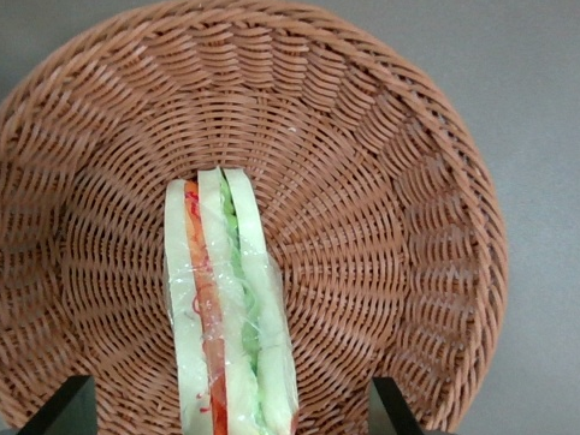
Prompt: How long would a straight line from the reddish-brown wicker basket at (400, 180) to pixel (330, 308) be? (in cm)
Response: roughly 8.6 cm

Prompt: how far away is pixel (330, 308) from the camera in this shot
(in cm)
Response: roughly 28.0 cm

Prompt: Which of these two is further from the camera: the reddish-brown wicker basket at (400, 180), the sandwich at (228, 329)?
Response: the reddish-brown wicker basket

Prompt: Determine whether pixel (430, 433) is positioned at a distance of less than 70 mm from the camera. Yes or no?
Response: no

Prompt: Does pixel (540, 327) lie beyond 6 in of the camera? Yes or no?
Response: yes

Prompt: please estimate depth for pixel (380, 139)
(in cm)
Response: roughly 26.5 cm

